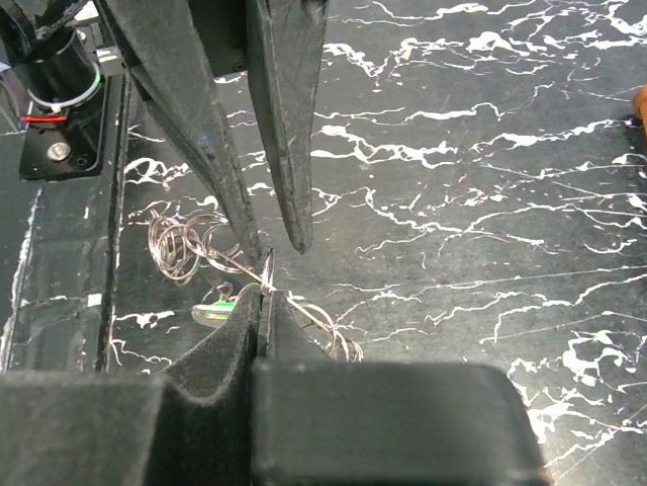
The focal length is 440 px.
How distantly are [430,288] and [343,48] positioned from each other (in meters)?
0.262

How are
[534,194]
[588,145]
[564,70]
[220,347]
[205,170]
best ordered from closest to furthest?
[220,347]
[205,170]
[534,194]
[588,145]
[564,70]

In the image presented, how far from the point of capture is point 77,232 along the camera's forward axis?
1.102ft

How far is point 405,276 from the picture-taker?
1.081 feet

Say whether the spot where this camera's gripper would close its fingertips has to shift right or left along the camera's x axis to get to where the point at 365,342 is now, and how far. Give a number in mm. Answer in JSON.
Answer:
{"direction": "right", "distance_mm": 49}

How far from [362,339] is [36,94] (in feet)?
1.136

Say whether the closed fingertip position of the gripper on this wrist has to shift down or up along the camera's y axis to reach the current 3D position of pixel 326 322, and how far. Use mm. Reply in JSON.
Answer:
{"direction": "down", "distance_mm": 37}

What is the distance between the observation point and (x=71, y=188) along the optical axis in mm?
355

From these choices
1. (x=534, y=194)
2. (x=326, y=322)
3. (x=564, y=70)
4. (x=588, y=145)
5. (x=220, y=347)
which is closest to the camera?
(x=220, y=347)

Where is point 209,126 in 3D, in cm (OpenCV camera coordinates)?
(-3.2, -3.3, 12.2)

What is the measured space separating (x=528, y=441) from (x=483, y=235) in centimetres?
33.5

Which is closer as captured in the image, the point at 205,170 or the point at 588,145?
the point at 205,170

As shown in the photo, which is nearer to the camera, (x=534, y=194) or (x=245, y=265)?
(x=245, y=265)

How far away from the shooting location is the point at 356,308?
31.6 centimetres

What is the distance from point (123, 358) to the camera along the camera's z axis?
0.955 ft

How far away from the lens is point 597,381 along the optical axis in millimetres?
301

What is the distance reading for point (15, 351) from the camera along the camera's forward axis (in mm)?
289

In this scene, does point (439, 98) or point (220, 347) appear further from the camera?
point (439, 98)

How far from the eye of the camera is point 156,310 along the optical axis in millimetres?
308

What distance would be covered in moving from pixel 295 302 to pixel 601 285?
0.728 ft

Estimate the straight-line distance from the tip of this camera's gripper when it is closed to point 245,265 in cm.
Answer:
18.4

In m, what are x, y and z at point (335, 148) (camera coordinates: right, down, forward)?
(0.009, -0.081, 0.382)

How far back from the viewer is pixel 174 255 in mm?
328

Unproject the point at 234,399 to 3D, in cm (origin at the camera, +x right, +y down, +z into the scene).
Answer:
(-1.5, 2.6, 7.1)

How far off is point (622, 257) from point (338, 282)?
21.4cm

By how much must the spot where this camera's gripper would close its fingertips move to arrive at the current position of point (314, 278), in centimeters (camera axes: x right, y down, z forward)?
(1.4, 0.7, 17.7)

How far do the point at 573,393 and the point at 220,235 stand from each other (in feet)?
0.877
